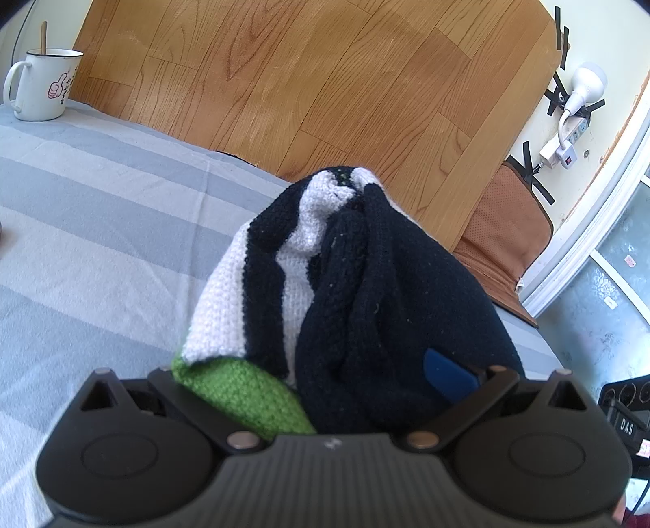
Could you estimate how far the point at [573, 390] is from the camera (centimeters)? 6.8 cm
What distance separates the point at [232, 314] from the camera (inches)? 3.7 in
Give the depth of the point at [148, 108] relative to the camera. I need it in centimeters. 31.8 cm
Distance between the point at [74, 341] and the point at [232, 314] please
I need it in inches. 3.5 in
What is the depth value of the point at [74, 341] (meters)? 0.100 m
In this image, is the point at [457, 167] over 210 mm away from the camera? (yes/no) Yes
